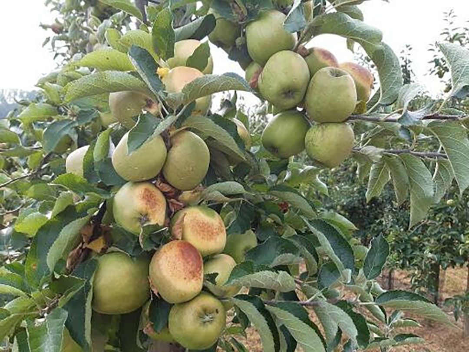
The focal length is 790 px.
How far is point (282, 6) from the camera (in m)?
1.132
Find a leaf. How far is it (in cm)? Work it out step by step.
Position in the image: (104, 85)
Opposite edges: (65, 88), (142, 81)
Span in the image = sqrt((142 - 65)^2 + (88 - 81)^2) = 77 px
True span ≈ 9.2 cm
Distance from the camera = focal length * true span / span in the image = 790 * 9.2 / 77 = 94.4 cm
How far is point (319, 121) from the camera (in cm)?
108.0
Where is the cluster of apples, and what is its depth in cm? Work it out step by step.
Position in the image: (304, 92)
Opposite edges: (258, 16), (344, 158)
Span in the image = sqrt((344 - 258)^2 + (158 - 16)^2) = 166 px
True span ≈ 22.8 cm
Distance from the camera = focal length * true span / span in the image = 790 * 22.8 / 166 = 108.5 cm
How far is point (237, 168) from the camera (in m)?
1.116
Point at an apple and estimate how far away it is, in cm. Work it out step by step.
Position in the image: (120, 283)
Opposite edges: (104, 313), (140, 256)
Span in the image = sqrt((140 - 104)^2 + (313 - 256)^2) = 67 px
True span ≈ 8.2 cm
Distance from the camera = focal length * true span / span in the image = 790 * 8.2 / 67 = 96.7 cm
